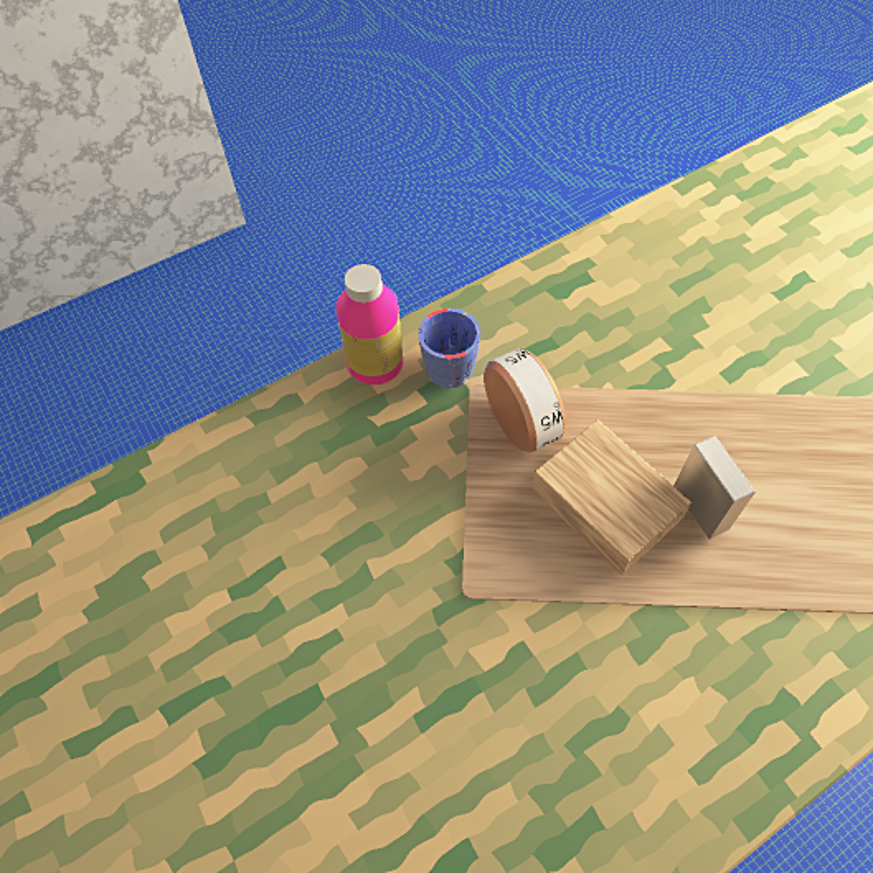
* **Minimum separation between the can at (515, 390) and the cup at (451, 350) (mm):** 18
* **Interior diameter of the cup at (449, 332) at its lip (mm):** 48
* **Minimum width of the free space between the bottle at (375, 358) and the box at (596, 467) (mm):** 168
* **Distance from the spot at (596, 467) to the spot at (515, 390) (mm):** 95
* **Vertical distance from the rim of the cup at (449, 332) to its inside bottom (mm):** 52
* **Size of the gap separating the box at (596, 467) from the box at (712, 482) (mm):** 9
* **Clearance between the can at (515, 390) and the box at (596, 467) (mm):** 8
